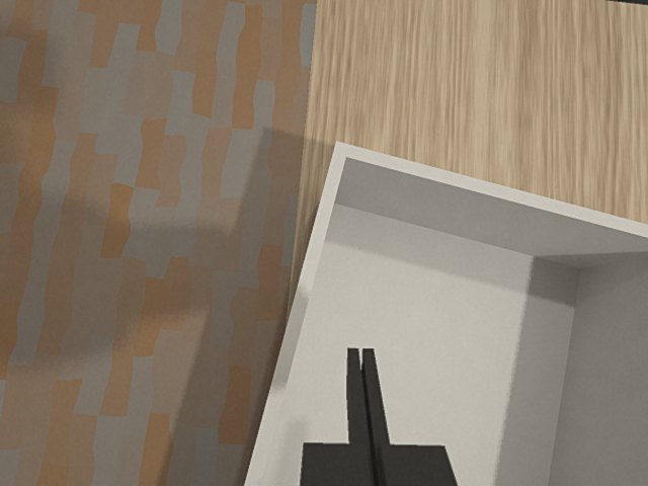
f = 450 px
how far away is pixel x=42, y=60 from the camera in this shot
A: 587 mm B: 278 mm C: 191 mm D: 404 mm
B
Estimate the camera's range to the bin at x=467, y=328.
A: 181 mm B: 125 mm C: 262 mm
C
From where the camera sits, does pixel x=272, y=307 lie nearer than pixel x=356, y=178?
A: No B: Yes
A
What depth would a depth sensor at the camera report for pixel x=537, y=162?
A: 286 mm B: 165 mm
A
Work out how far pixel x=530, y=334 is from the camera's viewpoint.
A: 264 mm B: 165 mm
A
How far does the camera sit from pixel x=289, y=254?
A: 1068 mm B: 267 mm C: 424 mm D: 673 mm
B
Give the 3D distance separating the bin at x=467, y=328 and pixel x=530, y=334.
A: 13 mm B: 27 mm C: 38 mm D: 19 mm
C
